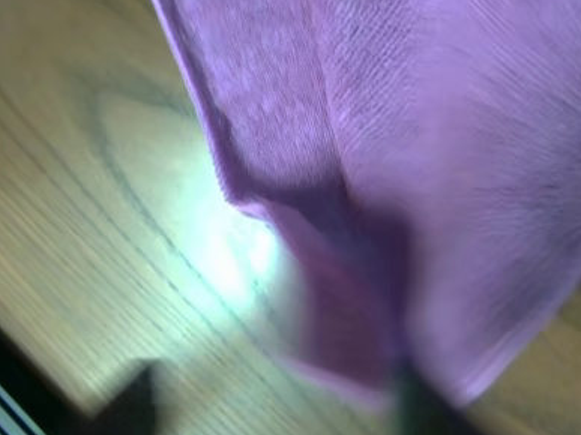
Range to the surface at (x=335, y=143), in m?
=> 0.174
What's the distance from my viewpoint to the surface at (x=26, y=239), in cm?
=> 25.7
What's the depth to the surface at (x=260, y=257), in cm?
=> 20.3
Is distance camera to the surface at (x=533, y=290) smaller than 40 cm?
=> Yes.
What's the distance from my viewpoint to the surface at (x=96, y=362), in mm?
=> 257
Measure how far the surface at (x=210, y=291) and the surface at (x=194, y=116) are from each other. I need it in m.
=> 0.077
